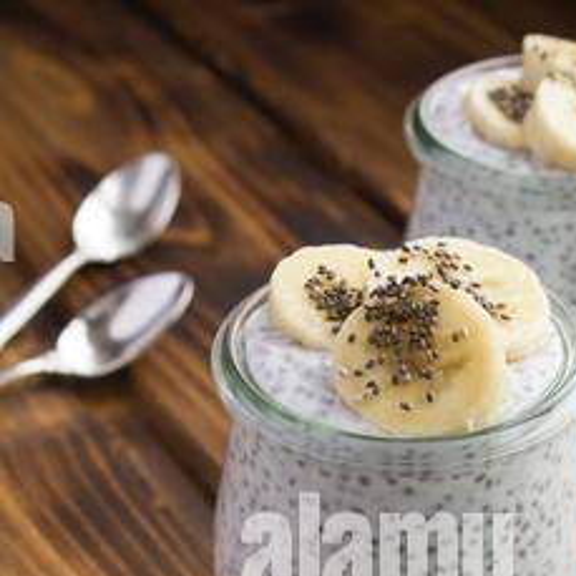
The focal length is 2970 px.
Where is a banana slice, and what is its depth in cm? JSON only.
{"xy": [421, 360], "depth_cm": 59.3}
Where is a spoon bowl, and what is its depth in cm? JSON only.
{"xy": [121, 325], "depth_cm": 77.0}
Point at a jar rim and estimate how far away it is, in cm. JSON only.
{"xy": [504, 433], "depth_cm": 59.1}
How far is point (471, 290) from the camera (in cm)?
61.3
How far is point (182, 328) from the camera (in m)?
0.79
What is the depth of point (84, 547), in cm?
70.4
